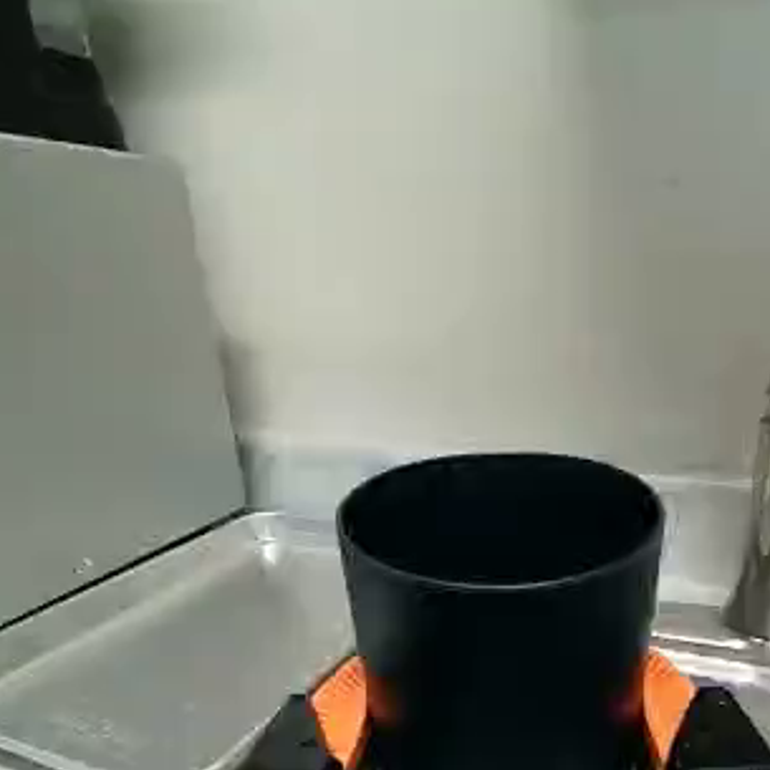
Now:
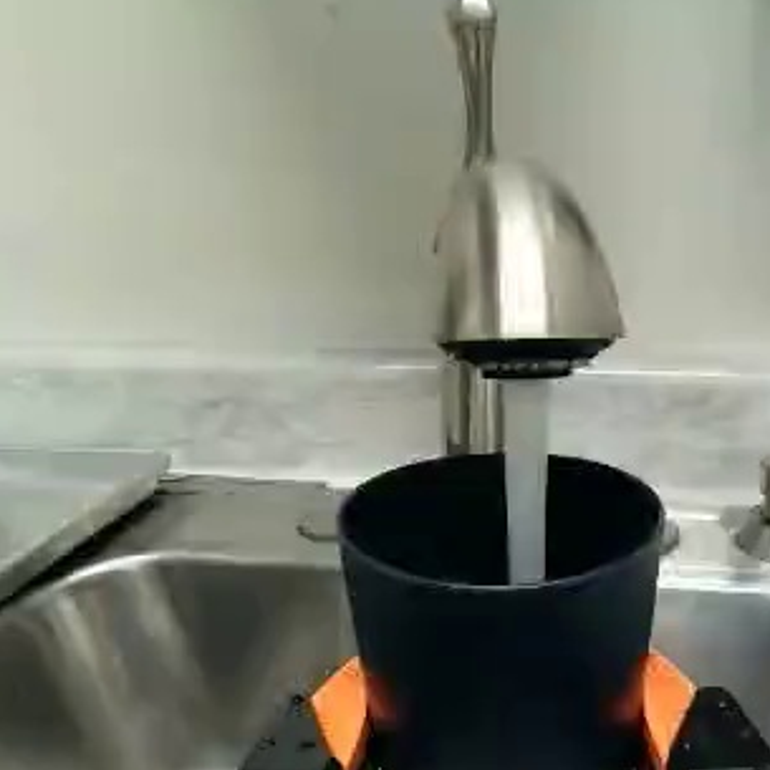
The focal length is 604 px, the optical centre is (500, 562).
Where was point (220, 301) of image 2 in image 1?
[522, 411]
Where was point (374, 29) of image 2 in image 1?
[713, 199]
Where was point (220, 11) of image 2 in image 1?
[578, 183]
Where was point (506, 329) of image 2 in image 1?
out of view
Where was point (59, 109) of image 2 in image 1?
[423, 254]
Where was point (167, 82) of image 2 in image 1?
[520, 237]
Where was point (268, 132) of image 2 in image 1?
[598, 278]
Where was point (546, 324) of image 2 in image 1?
out of view
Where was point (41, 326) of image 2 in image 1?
[364, 420]
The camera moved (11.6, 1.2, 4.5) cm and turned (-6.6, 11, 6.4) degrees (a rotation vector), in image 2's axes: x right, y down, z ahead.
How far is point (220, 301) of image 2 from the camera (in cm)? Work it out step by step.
Match in image 1: (522, 411)
Lens distortion: small
Without the rotation = (522, 411) rotated by (6.6, -11, -6.4) degrees = (382, 337)
Shift in x = 382 - 220 = 162 px
Pixels from centre = 382 - 500 = -118 px
Depth = (focal length * move right - pixels from centre * move ahead) / shift = (604 * 11.6 - (-118) * 4.5) / 162 = (7006.4 - (-531)) / 162 = 7537.4 / 162 = 46.5 cm
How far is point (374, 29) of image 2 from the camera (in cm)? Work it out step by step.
Match in image 1: (713, 199)
Lens distortion: too large to triangulate
Estimated depth: about 36.8 cm
